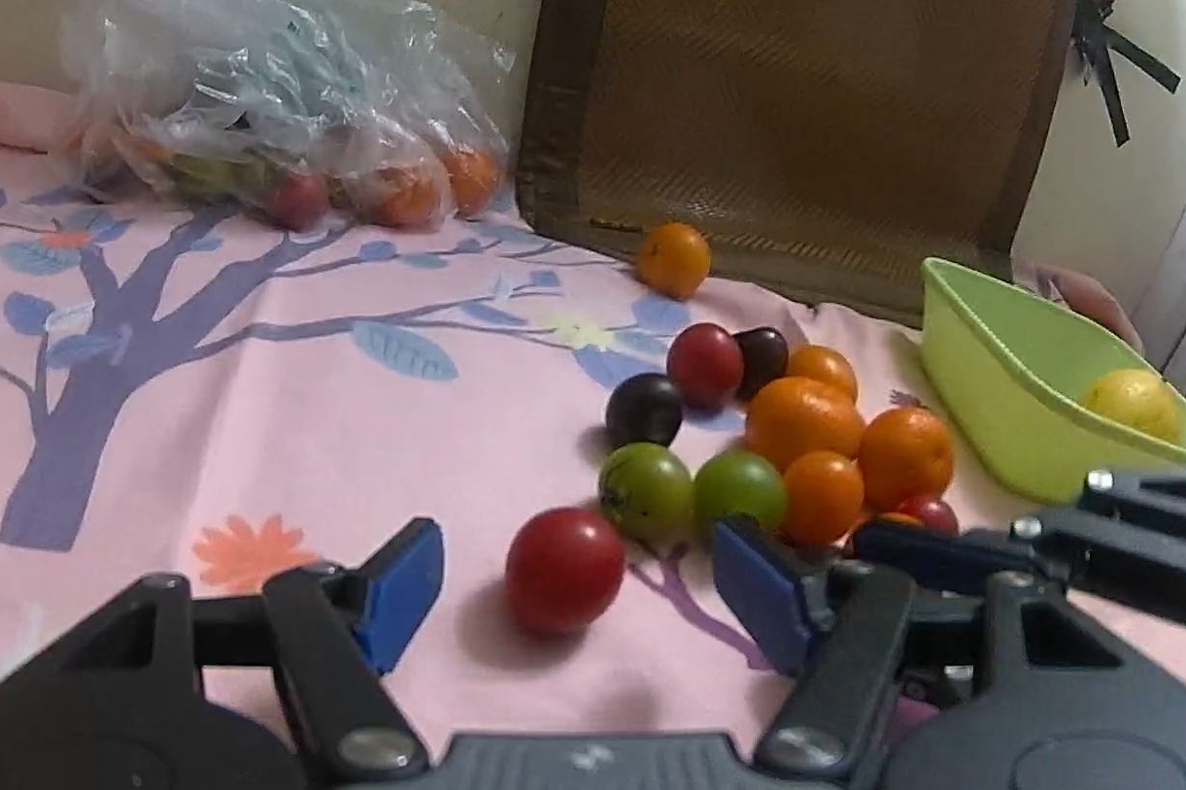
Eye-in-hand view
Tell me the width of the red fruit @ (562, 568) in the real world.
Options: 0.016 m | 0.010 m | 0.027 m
0.027 m
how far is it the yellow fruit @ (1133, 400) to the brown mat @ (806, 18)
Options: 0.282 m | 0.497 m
0.282 m
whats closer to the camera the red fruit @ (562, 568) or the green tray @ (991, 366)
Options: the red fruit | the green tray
the red fruit
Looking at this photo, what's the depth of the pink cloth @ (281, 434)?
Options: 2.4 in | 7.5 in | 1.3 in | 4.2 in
7.5 in
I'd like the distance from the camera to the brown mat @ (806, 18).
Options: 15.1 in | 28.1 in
15.1 in
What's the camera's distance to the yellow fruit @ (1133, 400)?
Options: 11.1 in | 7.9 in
11.1 in
